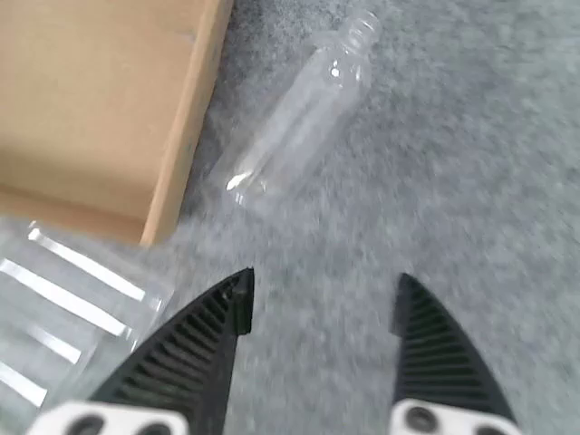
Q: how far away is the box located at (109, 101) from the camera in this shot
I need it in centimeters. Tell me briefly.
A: Close to 23.1 cm.
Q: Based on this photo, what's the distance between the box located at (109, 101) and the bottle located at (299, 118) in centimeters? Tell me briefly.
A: approx 10.8 cm
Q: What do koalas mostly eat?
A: Eucalyptus leaves
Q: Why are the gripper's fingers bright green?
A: The gripper's fingers are actually black, not bright green.
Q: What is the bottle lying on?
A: A grey speckled surface
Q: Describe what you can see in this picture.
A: A clear, empty-looking bottle lies on a grey speckled surface, with part of a light brown open box to its left. A clear ribbed plastic item is at the lower left. Two dark gripper fingers with white parts at their base reach in from the bottom edge.
